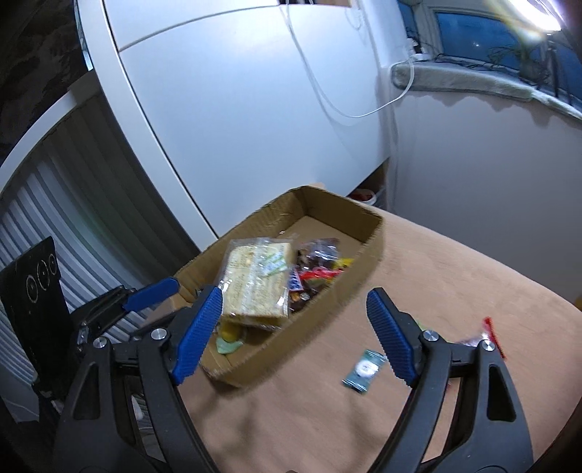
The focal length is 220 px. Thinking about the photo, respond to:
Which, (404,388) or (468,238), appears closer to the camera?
(404,388)

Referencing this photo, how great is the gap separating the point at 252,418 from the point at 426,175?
30.68 inches

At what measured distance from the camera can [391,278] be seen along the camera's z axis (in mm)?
257

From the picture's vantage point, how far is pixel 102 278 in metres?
0.365

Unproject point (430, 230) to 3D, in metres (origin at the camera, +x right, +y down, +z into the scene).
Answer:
(0.204, 0.000, 0.286)

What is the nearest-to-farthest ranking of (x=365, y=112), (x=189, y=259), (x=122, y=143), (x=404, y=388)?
(x=404, y=388) < (x=122, y=143) < (x=189, y=259) < (x=365, y=112)

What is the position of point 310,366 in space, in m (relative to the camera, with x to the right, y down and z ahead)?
(0.019, 0.146, 0.208)

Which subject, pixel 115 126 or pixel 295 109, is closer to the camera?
pixel 115 126

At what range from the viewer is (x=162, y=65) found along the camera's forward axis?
0.217 metres

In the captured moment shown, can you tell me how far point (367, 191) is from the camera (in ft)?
2.539

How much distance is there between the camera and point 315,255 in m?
0.268

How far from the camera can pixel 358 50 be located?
1.426ft

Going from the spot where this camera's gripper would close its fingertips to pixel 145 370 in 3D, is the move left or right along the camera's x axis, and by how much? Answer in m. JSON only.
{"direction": "left", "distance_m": 0.049}

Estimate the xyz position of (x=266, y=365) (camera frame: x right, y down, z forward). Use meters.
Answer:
(-0.028, 0.143, 0.205)

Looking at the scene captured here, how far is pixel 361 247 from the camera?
30.4 cm

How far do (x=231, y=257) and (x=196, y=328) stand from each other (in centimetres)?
19.4

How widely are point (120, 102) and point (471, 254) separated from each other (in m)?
0.522

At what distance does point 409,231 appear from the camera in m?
0.300

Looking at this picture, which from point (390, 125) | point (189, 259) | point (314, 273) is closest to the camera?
point (314, 273)

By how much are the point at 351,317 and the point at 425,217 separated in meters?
0.685

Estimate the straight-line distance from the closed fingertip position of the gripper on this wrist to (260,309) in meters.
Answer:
0.105

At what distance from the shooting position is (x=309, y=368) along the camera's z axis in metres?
0.207

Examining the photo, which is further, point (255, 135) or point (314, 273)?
point (255, 135)

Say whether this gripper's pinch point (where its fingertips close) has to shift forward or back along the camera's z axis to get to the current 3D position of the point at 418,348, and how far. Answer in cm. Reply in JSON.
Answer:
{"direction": "back", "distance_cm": 6.6}

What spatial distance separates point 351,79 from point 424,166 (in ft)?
1.220

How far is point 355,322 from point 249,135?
0.336m

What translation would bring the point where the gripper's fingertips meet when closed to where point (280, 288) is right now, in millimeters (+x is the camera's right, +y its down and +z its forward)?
(-14, 25, 106)
